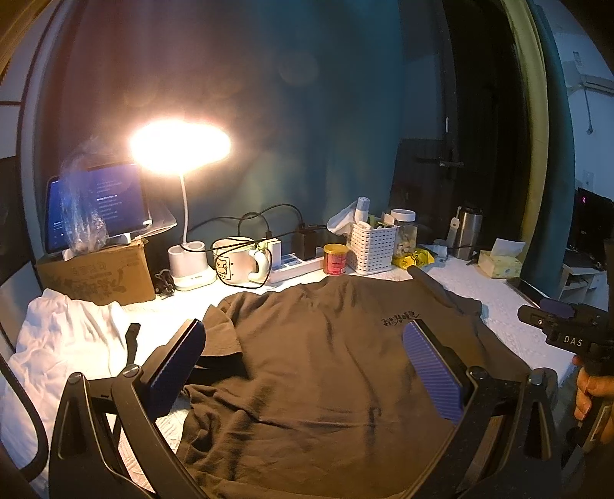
(1) The spot at pixel <310, 267> and the lit lamp at <180, 144>: which is further from the camera?
Solution: the spot at pixel <310, 267>
(2) How much distance lies between the brown T-shirt at <326, 365> and the lit lamp at <180, 144>, point to point?
Solution: 44.0 cm
(3) How much more distant from the viewpoint is the spot at pixel <343, 204> than the spot at pixel <474, 326>?
Solution: 23.8 cm
(4) Of the spot at pixel <296, 338> and the brown T-shirt at <326, 365>, which one is farther from the camera?
Solution: the spot at pixel <296, 338>
(5) Pick the farther one: the spot at pixel <213, 274> or the spot at pixel <426, 154>.
Solution: the spot at pixel <426, 154>
(6) i need the depth for the spot at pixel <140, 151>
Solution: 36.9 cm
